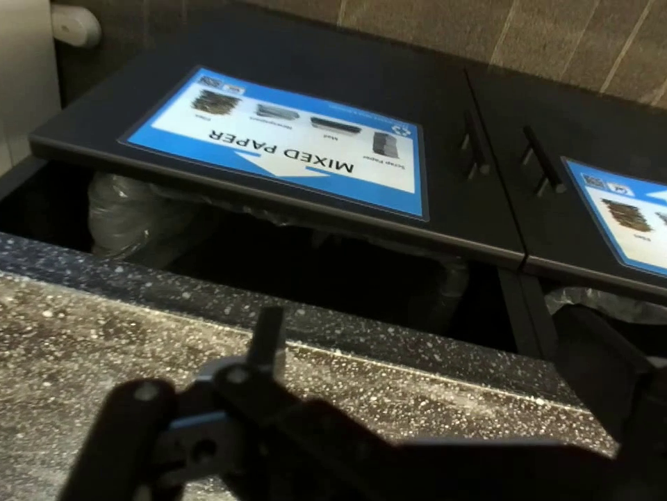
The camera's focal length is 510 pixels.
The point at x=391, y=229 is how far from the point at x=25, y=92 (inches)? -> 34.4 in
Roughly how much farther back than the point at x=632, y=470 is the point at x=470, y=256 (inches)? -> 15.3 in
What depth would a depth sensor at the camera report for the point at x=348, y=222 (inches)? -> 18.1 in
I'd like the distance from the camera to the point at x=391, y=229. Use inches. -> 18.1 in
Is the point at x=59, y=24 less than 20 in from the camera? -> No
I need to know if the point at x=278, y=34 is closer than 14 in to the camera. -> No
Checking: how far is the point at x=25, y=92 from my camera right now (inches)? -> 38.4 in
